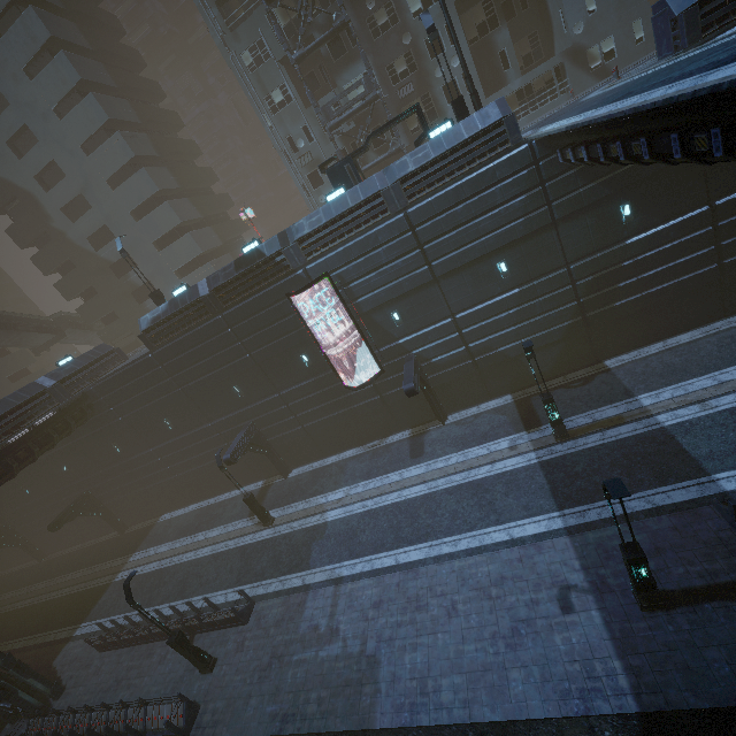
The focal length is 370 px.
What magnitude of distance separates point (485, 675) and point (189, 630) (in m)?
14.8

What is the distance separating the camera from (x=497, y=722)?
10266 millimetres

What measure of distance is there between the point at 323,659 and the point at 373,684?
2472mm

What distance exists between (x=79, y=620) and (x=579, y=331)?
3590 centimetres

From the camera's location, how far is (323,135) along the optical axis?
29.0 metres

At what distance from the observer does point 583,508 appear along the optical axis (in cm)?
1398

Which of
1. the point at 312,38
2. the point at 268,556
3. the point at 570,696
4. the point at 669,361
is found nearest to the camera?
the point at 570,696

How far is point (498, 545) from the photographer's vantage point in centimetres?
1442

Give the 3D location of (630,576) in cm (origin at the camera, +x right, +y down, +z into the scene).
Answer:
(725, 576, 1016)

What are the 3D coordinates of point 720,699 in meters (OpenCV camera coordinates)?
(8.25, 7.77, 8.62)

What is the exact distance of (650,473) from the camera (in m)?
13.9

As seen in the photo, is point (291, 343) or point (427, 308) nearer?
point (427, 308)

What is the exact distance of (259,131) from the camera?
5791 cm

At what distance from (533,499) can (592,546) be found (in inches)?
113

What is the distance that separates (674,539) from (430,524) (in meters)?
8.76

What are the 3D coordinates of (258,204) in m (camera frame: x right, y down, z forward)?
(-18.03, -26.90, 60.41)

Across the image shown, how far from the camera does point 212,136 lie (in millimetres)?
55781

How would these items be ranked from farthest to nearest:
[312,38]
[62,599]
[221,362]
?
[62,599] > [312,38] > [221,362]

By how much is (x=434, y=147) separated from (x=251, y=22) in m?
20.7

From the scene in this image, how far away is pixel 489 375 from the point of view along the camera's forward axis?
21594mm

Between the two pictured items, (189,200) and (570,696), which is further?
(189,200)

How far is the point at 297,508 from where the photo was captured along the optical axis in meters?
22.8

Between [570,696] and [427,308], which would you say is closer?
[570,696]
